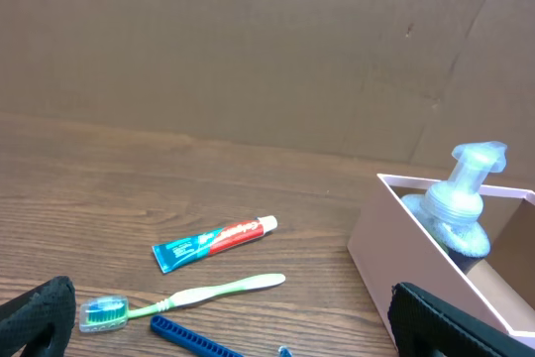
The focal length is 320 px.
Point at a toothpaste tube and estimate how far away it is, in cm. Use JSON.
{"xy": [188, 249], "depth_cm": 33.3}
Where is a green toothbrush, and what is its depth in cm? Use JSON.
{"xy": [105, 312], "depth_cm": 24.9}
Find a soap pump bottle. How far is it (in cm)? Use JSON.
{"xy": [446, 209], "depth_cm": 27.1}
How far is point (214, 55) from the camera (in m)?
0.540
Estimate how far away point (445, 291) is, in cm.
23.8
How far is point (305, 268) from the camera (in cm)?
35.0
